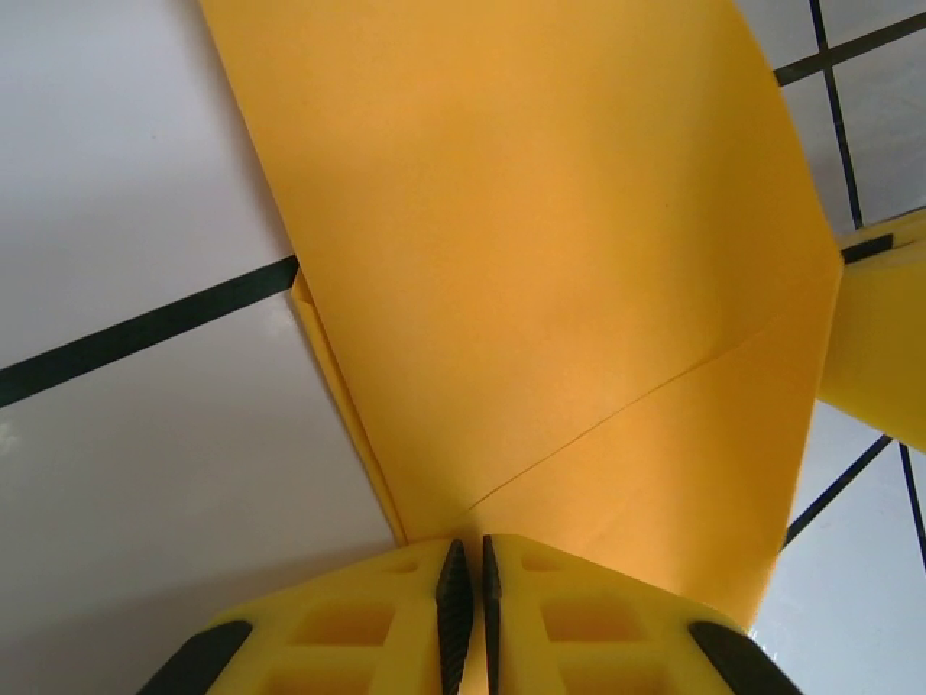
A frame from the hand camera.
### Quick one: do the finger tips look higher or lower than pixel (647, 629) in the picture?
higher

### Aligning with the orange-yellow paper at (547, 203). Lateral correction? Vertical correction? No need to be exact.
right 1 centimetre; up 5 centimetres

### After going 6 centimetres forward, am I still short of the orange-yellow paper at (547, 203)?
no

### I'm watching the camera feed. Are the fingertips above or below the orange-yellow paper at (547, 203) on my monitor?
below

